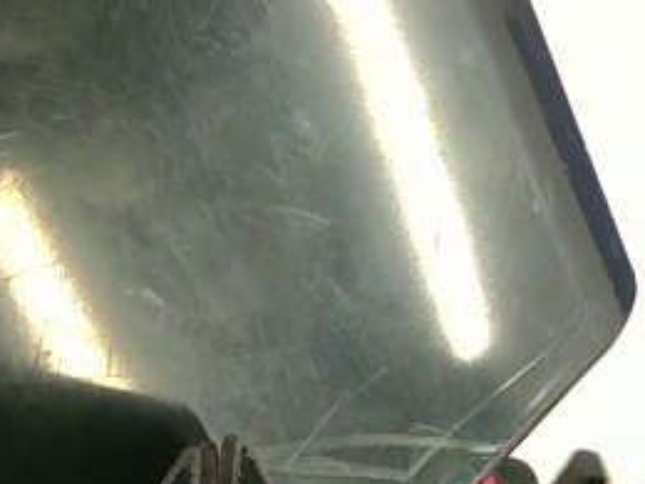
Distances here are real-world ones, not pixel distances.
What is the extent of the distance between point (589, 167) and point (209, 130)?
0.090m

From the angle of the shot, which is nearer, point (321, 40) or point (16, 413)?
point (16, 413)

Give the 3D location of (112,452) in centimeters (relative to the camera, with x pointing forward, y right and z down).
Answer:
(14.6, -3.3, 3.3)

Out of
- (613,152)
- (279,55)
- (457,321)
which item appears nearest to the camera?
(279,55)

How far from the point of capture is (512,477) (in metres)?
0.414

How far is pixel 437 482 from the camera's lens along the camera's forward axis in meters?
0.180

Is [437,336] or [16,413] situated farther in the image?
[437,336]

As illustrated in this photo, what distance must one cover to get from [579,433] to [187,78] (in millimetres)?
389

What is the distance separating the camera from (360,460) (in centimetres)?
17.1

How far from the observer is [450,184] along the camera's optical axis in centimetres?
18.2

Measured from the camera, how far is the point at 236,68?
0.513 ft

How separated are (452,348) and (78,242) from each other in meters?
0.075

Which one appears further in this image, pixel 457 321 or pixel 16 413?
pixel 457 321

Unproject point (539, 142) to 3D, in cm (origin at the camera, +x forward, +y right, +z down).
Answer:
(19.6, 4.1, -1.9)

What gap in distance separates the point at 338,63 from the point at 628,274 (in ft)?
0.286

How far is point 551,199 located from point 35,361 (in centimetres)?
10.8

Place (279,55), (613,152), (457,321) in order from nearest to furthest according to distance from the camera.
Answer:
(279,55) < (457,321) < (613,152)

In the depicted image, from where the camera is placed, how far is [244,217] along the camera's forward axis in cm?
15.8

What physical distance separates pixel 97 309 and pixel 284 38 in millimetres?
53

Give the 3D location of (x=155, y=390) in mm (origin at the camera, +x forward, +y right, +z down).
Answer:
(150, -26, 23)

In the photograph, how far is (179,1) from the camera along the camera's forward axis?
15.0cm

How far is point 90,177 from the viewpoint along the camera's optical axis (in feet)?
0.471

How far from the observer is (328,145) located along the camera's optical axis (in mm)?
167
